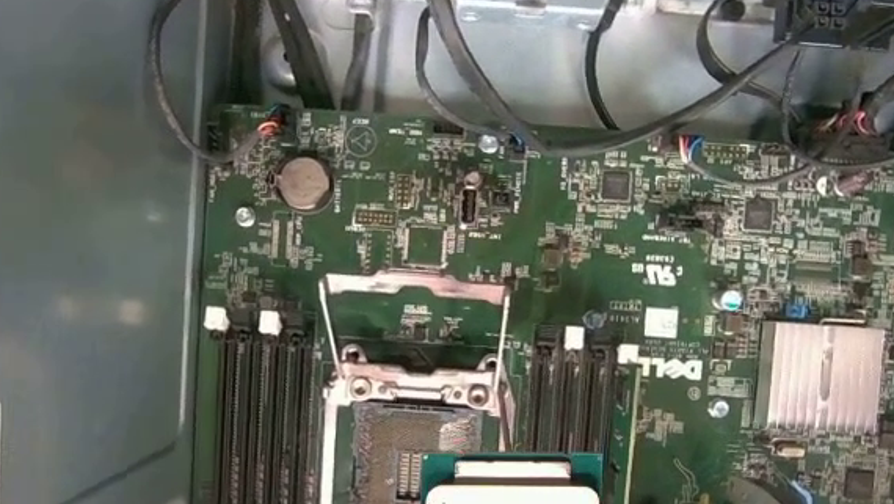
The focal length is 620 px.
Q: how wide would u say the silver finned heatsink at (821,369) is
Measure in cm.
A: 4.7 centimeters
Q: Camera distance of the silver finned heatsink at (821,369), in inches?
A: 9.5 inches
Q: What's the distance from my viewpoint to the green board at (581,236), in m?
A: 0.252 meters
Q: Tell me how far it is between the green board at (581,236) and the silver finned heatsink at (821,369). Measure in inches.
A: 4.2 inches
